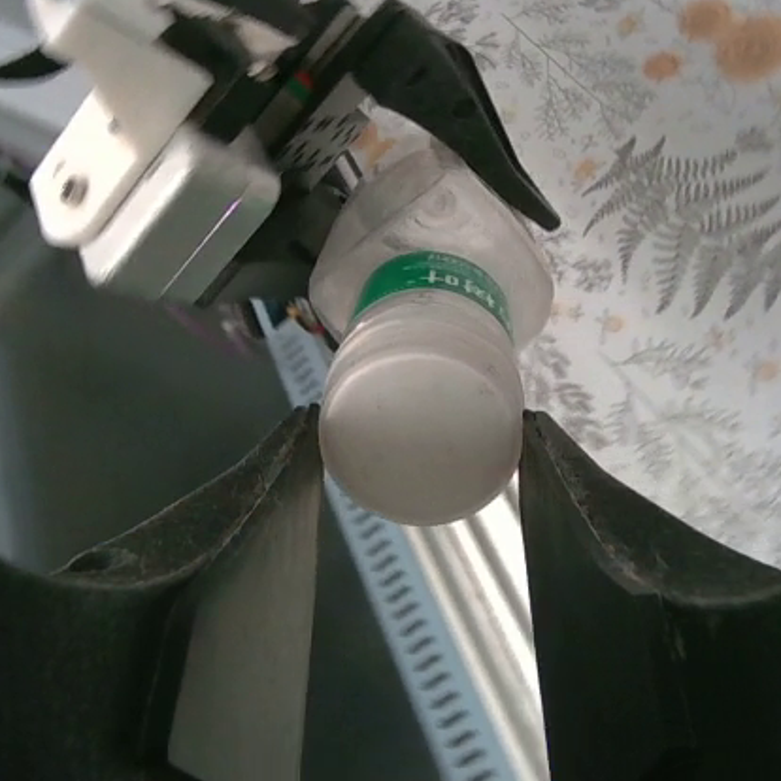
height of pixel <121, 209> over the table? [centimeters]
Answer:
32.8 cm.
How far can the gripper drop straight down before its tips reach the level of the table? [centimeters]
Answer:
28.8 cm.
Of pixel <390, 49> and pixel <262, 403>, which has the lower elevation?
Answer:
Pixel <262, 403>.
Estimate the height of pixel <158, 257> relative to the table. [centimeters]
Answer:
31.9 cm.
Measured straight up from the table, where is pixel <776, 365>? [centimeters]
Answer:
0.0 cm.
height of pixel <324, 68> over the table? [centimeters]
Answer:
29.0 cm.
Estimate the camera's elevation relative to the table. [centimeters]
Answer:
41.4 cm.
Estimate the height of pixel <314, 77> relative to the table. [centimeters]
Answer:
28.9 cm.
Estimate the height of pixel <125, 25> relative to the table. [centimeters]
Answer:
35.1 cm.
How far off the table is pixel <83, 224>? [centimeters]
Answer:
33.0 cm.
